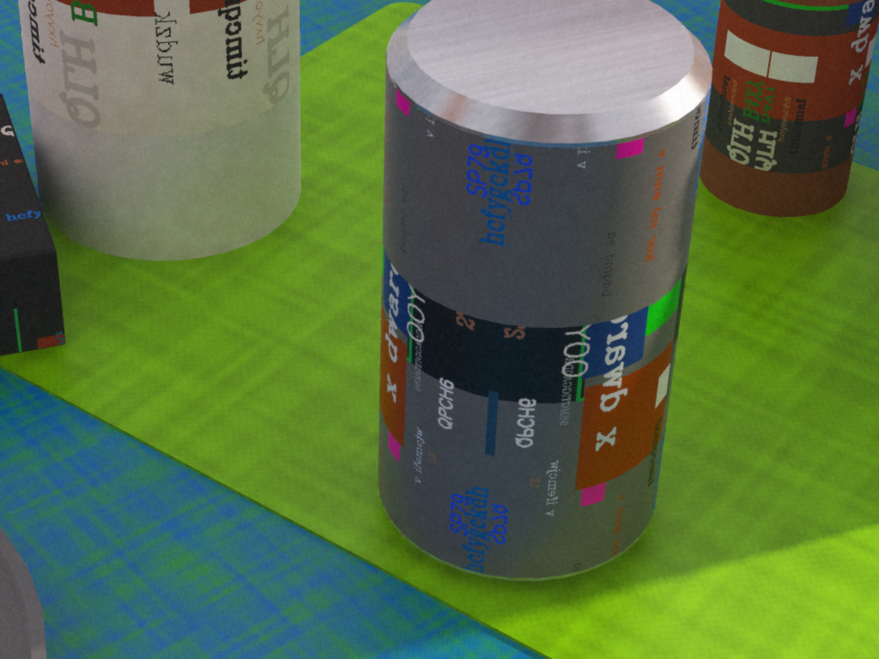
depth to the can at (533, 275) (inches):
15
the spot at pixel (372, 206) to the can at (533, 275) straight line (inches):
7
extra camera distance the spot at pixel (16, 162) compared to the spot at pixel (493, 50) (inches):
5
depth reading for the spot at pixel (433, 451) (inches):
17
the spot at pixel (372, 206) observed depth (inches):
22
